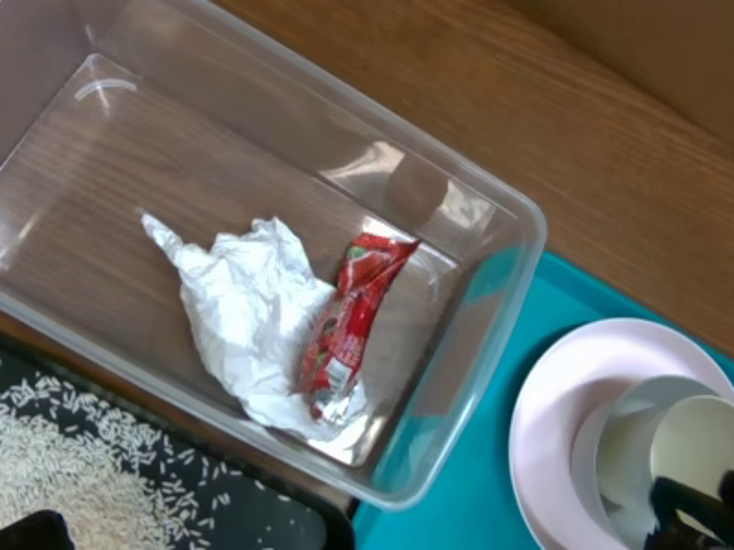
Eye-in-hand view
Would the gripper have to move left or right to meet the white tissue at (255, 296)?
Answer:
left
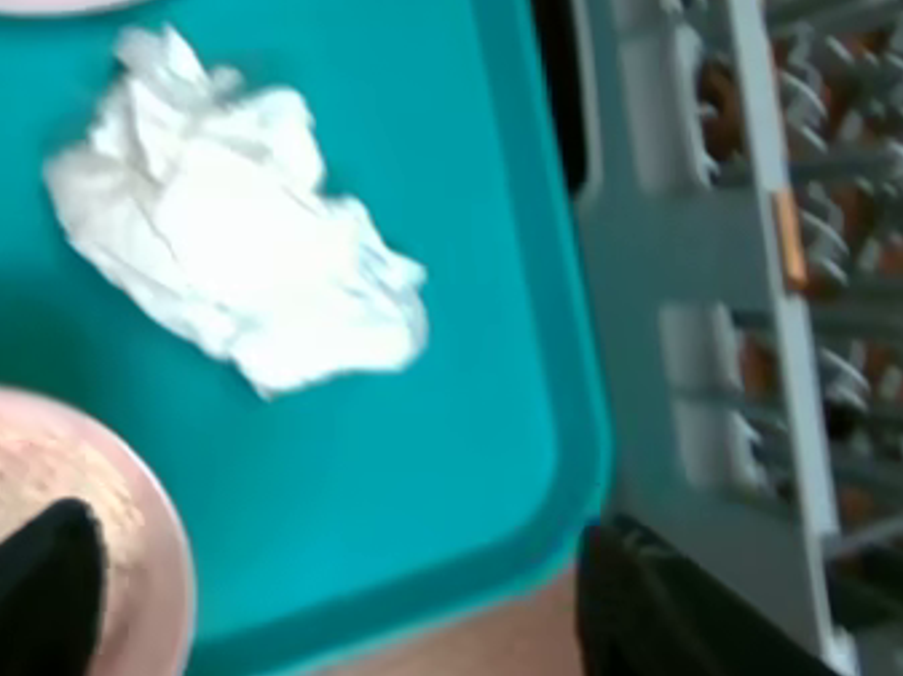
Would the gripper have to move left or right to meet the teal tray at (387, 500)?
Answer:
right
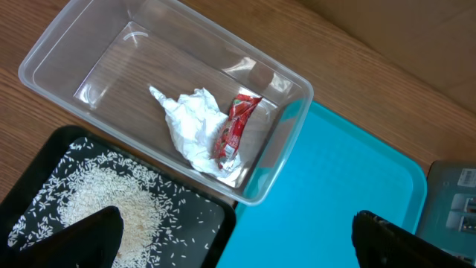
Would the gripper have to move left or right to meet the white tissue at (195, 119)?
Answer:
left
